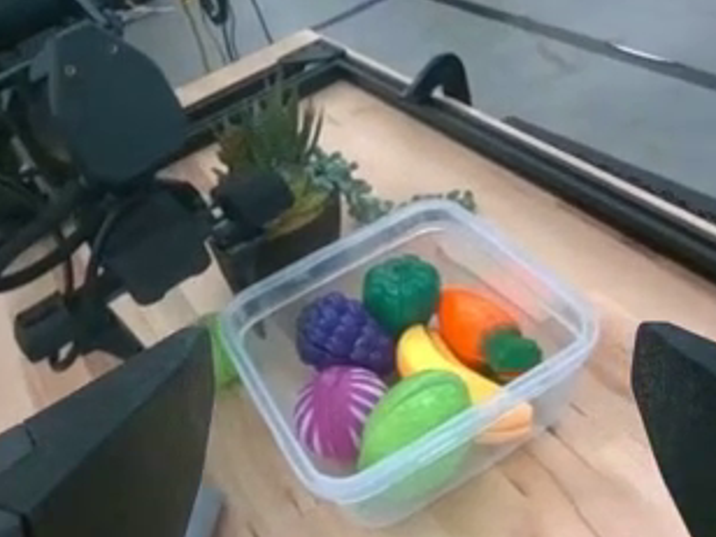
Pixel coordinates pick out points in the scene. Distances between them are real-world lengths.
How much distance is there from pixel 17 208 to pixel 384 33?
2.66m

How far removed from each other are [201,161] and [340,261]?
13.21 inches

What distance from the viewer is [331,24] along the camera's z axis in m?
3.38

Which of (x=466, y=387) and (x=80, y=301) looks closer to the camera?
(x=466, y=387)

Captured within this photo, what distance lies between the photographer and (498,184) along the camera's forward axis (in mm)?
603

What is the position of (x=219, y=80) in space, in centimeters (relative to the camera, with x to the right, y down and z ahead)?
(-16.3, -22.3, 87.9)

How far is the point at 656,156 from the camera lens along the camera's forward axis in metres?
2.05

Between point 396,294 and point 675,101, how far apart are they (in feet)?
6.82

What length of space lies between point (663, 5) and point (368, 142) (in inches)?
97.83

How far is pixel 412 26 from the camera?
10.301 ft

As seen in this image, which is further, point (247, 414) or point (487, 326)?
point (247, 414)

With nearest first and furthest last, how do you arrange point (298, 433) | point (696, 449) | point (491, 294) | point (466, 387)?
point (696, 449)
point (466, 387)
point (298, 433)
point (491, 294)

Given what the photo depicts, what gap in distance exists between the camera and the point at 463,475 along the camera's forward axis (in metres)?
0.40

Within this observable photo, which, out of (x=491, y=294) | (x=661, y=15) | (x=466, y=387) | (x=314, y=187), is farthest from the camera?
(x=661, y=15)

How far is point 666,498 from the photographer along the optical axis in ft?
1.22

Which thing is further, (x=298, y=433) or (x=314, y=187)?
(x=314, y=187)

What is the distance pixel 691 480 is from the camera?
9.3 cm

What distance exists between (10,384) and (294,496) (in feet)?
0.86

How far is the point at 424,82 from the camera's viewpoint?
2.316ft

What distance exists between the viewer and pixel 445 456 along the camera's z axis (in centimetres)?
36.5

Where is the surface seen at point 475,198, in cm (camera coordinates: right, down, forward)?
(9.2, -5.6, 59.4)

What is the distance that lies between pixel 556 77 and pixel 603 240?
2149 mm

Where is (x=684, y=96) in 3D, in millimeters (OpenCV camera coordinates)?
(987, -521, 2251)
